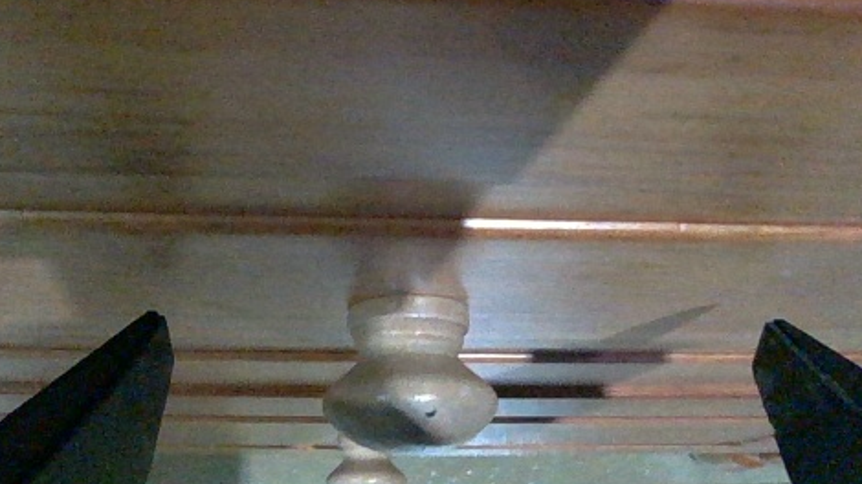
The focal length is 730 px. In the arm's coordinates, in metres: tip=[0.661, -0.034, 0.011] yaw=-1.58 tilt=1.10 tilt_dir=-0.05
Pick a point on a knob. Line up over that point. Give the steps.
Knob: at (411, 378)
Spot straight below the gripper: (459, 346)
Error right in the image ~ -0.007 m
Error up in the image ~ -0.007 m
Image right, in the arm's axes = (cos(yaw), sin(yaw)) = (cos(-1.58), sin(-1.58)) = (-0.009, -1.000)
Image up, in the arm's axes = (-sin(yaw), cos(yaw)) = (1.000, -0.009)
Move = error right * image right + error up * image up = -0.007 * (-0.009, -1.000) + (-0.007) * (1.000, -0.009) = (-0.007, 0.007) m
New position = tip + move = (0.661, -0.034) + (-0.007, 0.007) = (0.654, -0.027) m
Length of the move = sqrt((-0.007)**2 + 0.007**2) = 0.010 m
Lined up before moving (within 0.02 m)? 0.010 < 0.02, so yes
